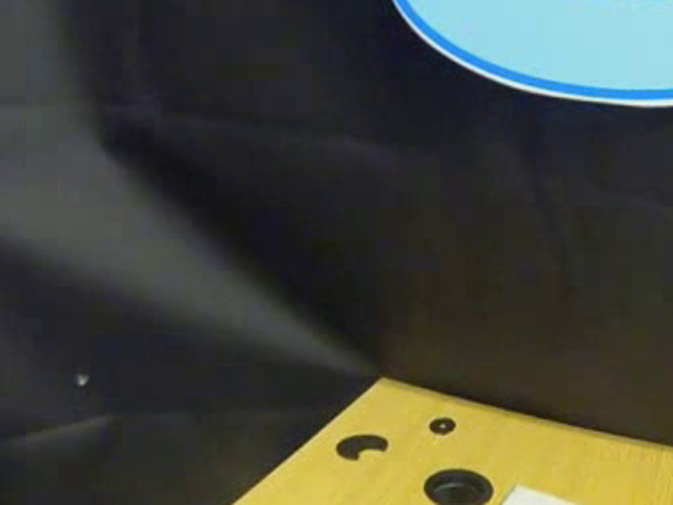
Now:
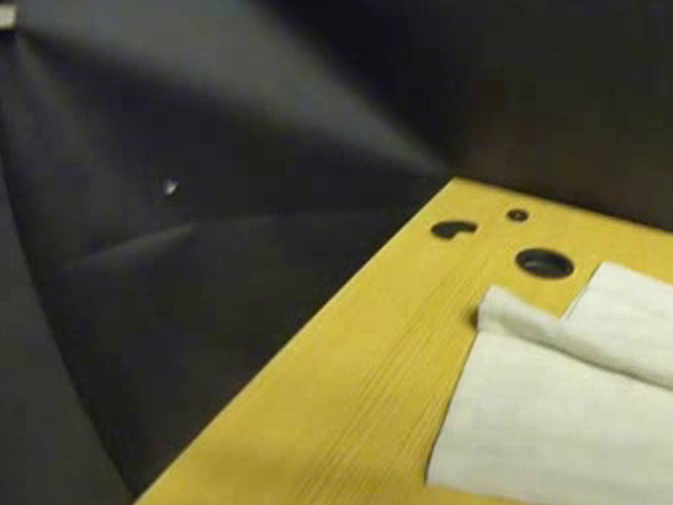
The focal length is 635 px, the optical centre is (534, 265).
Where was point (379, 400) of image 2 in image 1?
out of view
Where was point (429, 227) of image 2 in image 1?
[336, 443]
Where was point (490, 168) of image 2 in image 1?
[419, 367]
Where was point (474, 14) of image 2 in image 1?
[359, 201]
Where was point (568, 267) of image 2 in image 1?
[485, 492]
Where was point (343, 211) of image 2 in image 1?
[262, 410]
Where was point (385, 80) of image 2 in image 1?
[284, 271]
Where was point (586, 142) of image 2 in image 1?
[505, 341]
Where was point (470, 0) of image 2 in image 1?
[352, 185]
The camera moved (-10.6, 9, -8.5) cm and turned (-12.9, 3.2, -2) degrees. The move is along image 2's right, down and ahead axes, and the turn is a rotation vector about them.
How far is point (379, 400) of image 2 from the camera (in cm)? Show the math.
Match in image 1: out of view, so can't triangulate
Depth by eye ≈ 39.5 cm
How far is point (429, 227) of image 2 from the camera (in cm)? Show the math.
Match in image 1: (336, 443)
Lens distortion: too large to triangulate
Depth by eye ≈ 62.5 cm
